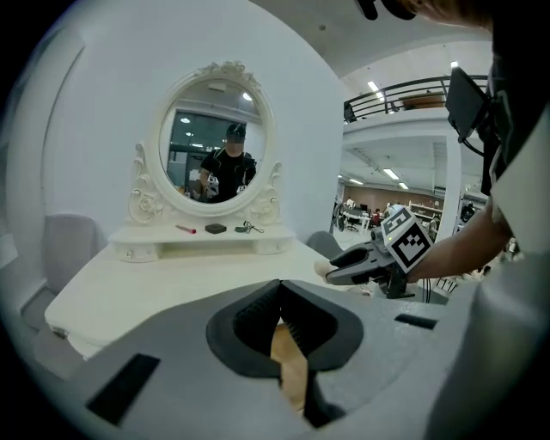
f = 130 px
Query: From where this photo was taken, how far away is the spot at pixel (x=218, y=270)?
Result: about 400 mm
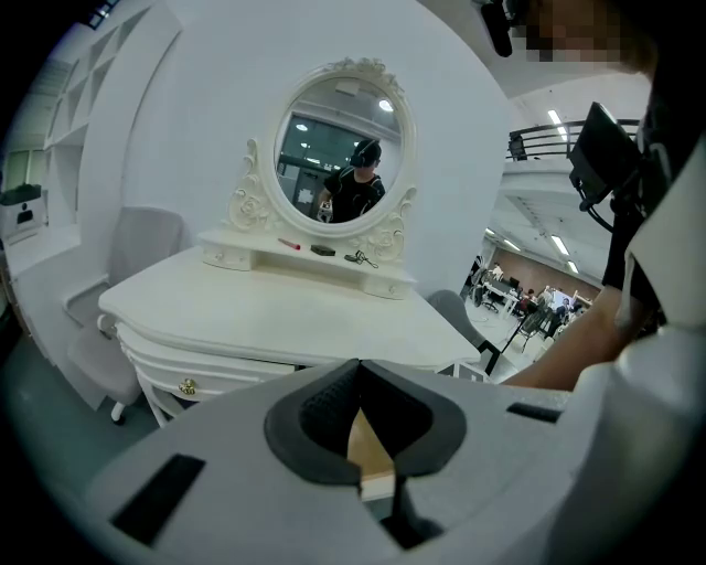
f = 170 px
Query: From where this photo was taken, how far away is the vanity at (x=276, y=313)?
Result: about 350 mm
